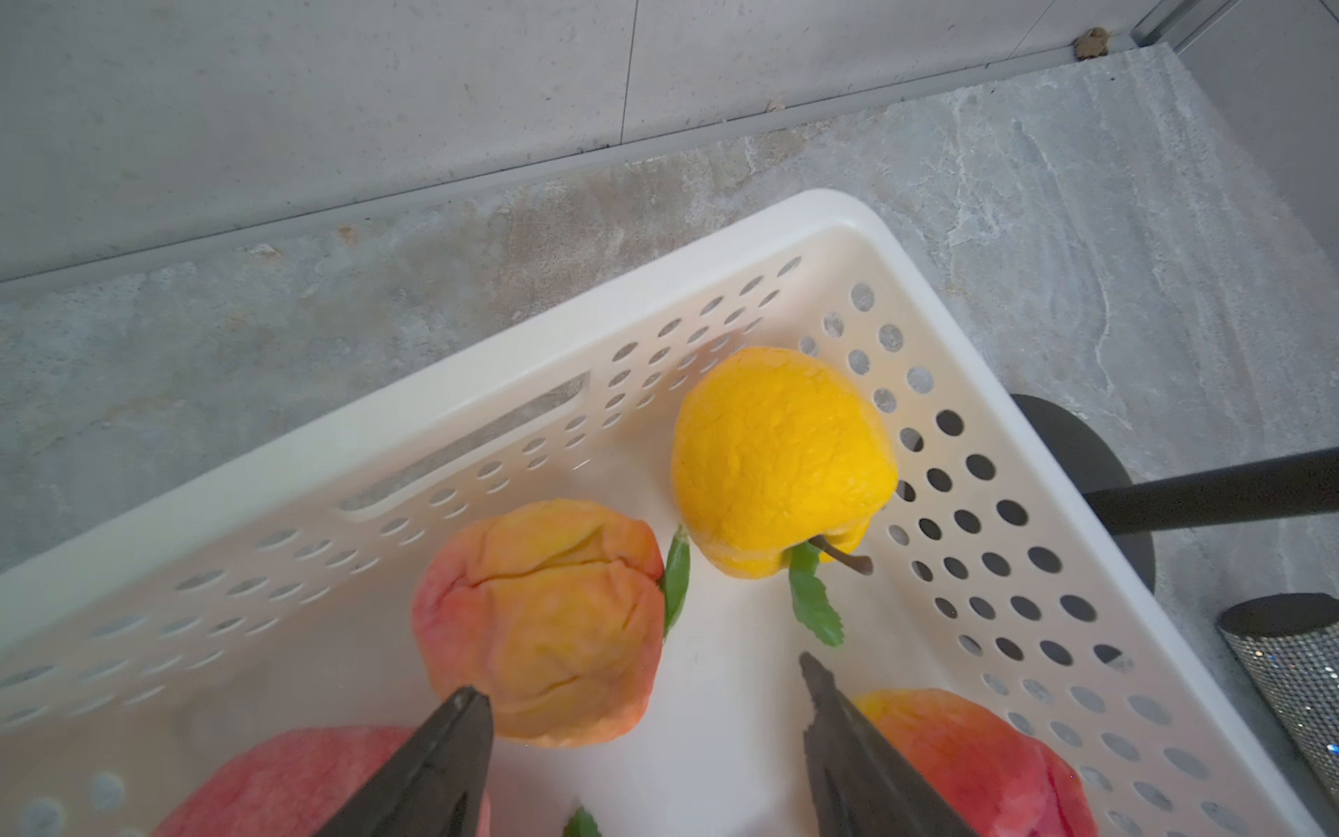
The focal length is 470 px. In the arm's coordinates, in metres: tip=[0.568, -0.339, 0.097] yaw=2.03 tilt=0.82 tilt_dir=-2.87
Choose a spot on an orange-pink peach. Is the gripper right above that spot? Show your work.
Orange-pink peach: at (542, 616)
Going straight down, the gripper lands at: (645, 690)
Gap right in the image ~ -0.023 m
Gap up in the image ~ 0.015 m
Image right, in the arm's axes = (cos(yaw), sin(yaw)) = (cos(2.03), sin(2.03)) = (-0.443, 0.896)
Image up, in the arm's axes = (-sin(yaw), cos(yaw)) = (-0.896, -0.443)
Move = gap right * image right + gap up * image up = -0.023 * (-0.443, 0.896) + 0.015 * (-0.896, -0.443) = (-0.003, -0.027) m
Target = tip + move = (0.568, -0.339) + (-0.003, -0.027) = (0.565, -0.366) m
Distance to move = sqrt((-0.003)**2 + (-0.027)**2) = 0.027 m
Lined up (within 0.02 m)? 0.027 >= 0.02, so no
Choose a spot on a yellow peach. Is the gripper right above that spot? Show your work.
Yellow peach: at (783, 457)
Going straight down, the gripper lands at: (645, 690)
Gap right in the image ~ 0.033 m
Gap up in the image ~ 0.048 m
Image right, in the arm's axes = (cos(yaw), sin(yaw)) = (cos(2.03), sin(2.03)) = (-0.443, 0.896)
Image up, in the arm's axes = (-sin(yaw), cos(yaw)) = (-0.896, -0.443)
Move = gap right * image right + gap up * image up = 0.033 * (-0.443, 0.896) + 0.048 * (-0.896, -0.443) = (-0.058, 0.008) m
Target = tip + move = (0.568, -0.339) + (-0.058, 0.008) = (0.510, -0.331) m
Distance to move = sqrt((-0.058)**2 + 0.008**2) = 0.059 m
Lined up (within 0.02 m)? 0.059 >= 0.02, so no
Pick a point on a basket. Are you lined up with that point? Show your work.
Basket: at (834, 210)
Going straight down, the gripper lands at: (645, 690)
Gap right in the image ~ 0.045 m
Gap up in the image ~ 0.107 m
Image right, in the arm's axes = (cos(yaw), sin(yaw)) = (cos(2.03), sin(2.03)) = (-0.443, 0.896)
Image up, in the arm's axes = (-sin(yaw), cos(yaw)) = (-0.896, -0.443)
Move = gap right * image right + gap up * image up = 0.045 * (-0.443, 0.896) + 0.107 * (-0.896, -0.443) = (-0.116, -0.007) m
Target = tip + move = (0.568, -0.339) + (-0.116, -0.007) = (0.452, -0.346) m
Distance to move = sqrt((-0.116)**2 + (-0.007)**2) = 0.116 m
Lined up (within 0.02 m)? 0.116 >= 0.02, so no
